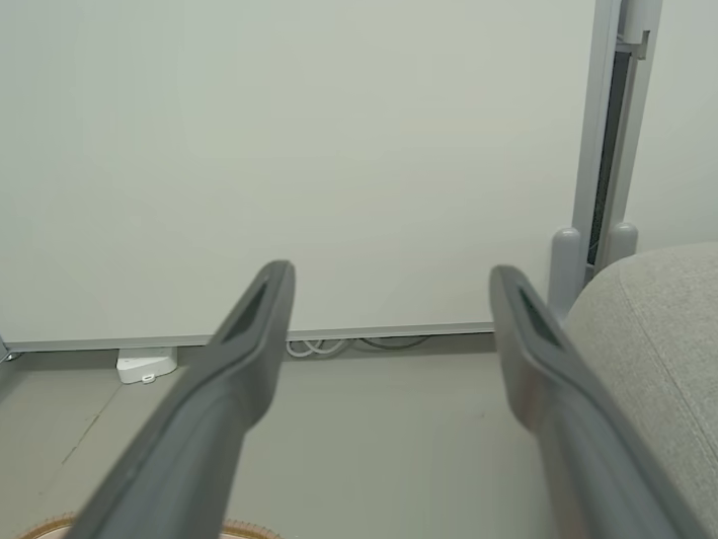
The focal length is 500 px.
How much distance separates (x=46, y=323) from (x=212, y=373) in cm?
90.8

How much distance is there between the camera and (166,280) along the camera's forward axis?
2.543 feet

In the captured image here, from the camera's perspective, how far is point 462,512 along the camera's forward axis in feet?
1.96

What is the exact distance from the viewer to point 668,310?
0.35m

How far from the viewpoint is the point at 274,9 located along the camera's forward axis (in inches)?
22.36

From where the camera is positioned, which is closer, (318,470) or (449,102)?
(449,102)

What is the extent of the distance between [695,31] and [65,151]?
31.79 inches

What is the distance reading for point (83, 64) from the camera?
61.8 cm

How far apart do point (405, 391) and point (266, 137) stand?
43.2 cm

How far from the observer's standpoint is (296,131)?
64.0cm

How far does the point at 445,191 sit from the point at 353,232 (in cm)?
14.2

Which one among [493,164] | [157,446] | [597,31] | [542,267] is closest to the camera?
[157,446]

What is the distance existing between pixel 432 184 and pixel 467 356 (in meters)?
0.33

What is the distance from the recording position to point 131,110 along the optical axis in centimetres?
64.3

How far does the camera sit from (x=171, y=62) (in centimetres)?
60.8

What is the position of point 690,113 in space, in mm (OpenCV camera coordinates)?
(418, -197, 585)

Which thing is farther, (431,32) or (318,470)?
(318,470)

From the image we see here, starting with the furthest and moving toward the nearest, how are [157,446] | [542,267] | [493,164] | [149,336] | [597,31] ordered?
[149,336] > [542,267] > [493,164] > [597,31] > [157,446]

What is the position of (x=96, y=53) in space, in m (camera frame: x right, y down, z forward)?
(-0.319, -0.263, 0.610)

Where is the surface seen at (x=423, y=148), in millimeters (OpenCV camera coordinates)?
(84, -158, 638)

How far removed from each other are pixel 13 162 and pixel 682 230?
93.7 cm

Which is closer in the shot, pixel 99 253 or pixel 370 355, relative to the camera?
pixel 99 253

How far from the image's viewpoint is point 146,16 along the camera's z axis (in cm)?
58.5
